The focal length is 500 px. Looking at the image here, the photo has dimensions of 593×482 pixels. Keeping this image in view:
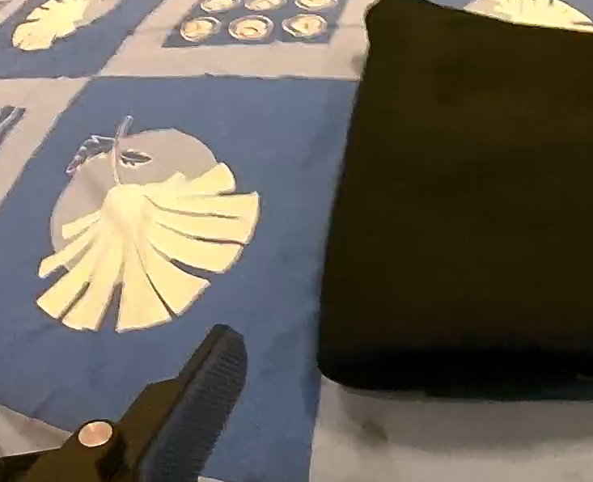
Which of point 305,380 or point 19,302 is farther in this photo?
point 19,302

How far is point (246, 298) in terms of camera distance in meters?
0.22

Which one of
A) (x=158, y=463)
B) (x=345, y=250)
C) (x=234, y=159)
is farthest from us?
(x=234, y=159)

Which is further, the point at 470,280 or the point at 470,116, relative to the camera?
the point at 470,116

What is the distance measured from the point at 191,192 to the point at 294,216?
0.06m

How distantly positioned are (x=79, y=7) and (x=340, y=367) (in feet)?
1.59

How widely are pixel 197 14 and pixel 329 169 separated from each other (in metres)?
0.24

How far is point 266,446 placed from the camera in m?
0.18

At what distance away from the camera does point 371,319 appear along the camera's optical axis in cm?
16.4

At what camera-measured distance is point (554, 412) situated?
6.72 inches

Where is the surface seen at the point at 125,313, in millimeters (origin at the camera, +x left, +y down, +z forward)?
(81, 34, 223)

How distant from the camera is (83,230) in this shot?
0.852 feet

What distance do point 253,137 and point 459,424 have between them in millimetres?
197

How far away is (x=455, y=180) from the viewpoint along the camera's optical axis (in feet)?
0.62

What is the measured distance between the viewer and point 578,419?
0.547ft

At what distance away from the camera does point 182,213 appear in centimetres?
25.9

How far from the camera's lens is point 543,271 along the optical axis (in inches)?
6.31

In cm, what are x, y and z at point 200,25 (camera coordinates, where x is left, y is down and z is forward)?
(9.1, -18.0, 39.6)

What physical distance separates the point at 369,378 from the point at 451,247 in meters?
0.06

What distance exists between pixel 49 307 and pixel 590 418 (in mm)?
253

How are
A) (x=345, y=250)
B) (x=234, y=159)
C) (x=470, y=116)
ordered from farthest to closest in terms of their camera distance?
1. (x=234, y=159)
2. (x=470, y=116)
3. (x=345, y=250)

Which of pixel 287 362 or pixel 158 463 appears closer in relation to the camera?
pixel 158 463

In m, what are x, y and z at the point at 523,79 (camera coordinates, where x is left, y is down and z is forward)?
(-0.113, -0.083, 0.225)
